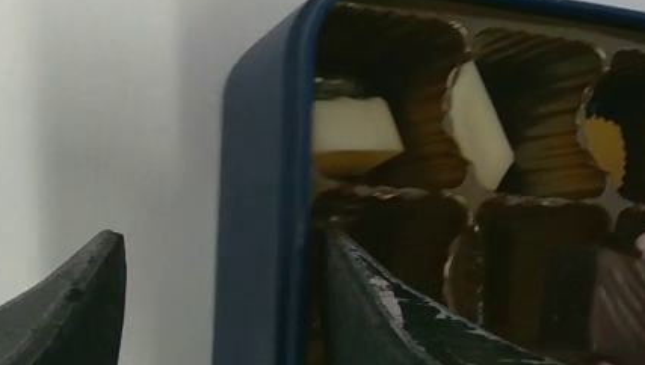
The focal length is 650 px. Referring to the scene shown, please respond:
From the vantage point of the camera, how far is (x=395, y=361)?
3.40 inches

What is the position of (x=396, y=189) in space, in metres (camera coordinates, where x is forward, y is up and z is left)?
(0.168, -0.002, -0.018)

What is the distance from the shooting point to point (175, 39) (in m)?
0.18

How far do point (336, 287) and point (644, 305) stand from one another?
0.09 m

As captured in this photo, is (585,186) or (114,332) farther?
(585,186)

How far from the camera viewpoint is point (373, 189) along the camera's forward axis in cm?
16.6

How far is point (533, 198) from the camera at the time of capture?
0.18 meters

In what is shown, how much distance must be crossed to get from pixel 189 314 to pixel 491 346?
11.0 cm

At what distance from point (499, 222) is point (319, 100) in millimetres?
57

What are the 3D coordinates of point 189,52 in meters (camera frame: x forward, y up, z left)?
(0.185, 0.038, 0.039)

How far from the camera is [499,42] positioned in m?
0.17

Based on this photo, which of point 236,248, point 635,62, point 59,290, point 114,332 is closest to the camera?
point 59,290

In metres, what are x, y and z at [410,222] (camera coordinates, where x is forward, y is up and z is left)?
(0.169, -0.010, -0.021)

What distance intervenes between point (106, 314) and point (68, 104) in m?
0.07

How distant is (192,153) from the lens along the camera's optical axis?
184 millimetres

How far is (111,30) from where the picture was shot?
0.18 metres

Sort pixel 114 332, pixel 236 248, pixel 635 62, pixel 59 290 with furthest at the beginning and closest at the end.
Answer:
pixel 635 62 > pixel 236 248 > pixel 114 332 > pixel 59 290

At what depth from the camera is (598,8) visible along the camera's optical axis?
175 millimetres

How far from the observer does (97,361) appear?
0.11 m

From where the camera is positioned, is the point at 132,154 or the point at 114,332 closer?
the point at 114,332

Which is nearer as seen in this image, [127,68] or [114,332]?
[114,332]

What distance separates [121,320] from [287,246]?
0.04 metres
